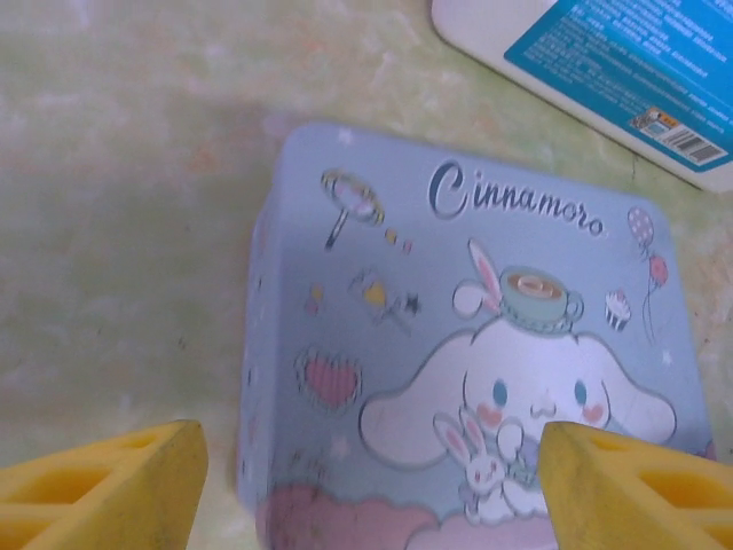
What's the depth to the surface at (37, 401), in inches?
~6 in.
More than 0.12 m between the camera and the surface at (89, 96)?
Yes.
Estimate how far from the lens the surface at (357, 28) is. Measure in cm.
~26 cm.
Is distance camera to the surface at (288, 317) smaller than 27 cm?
Yes.
